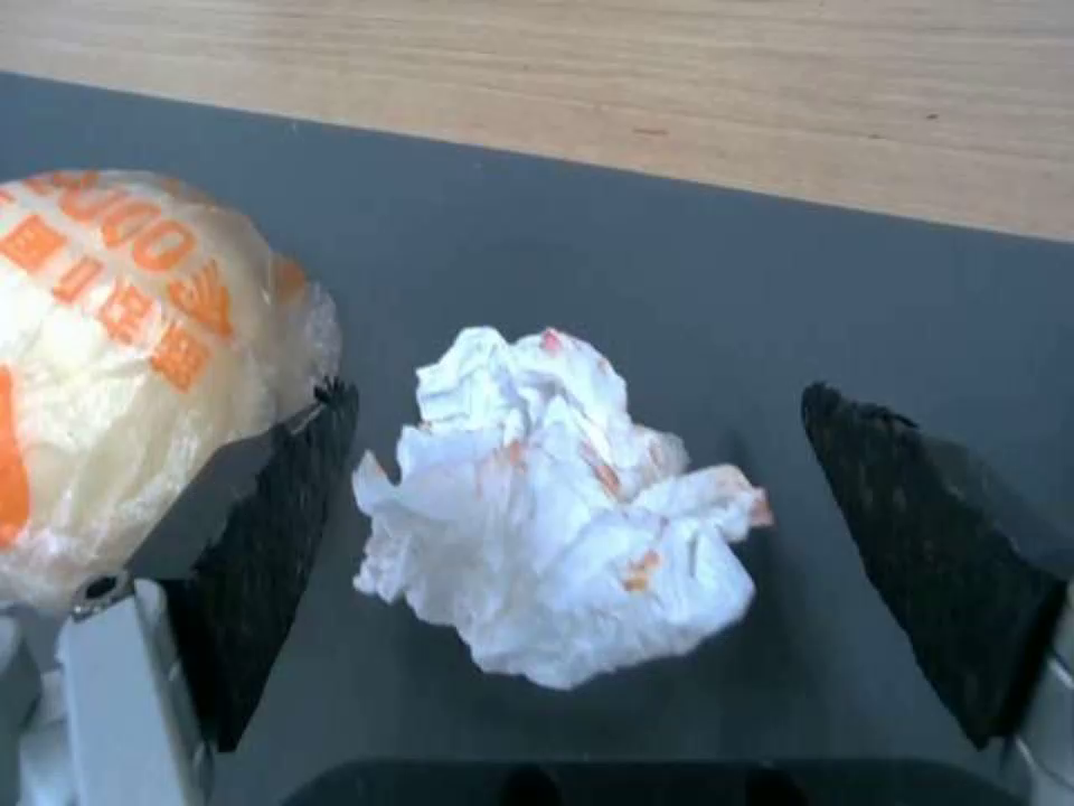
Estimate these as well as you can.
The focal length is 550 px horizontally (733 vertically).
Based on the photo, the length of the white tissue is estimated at 74 mm.
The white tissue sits 110 mm from the camera.
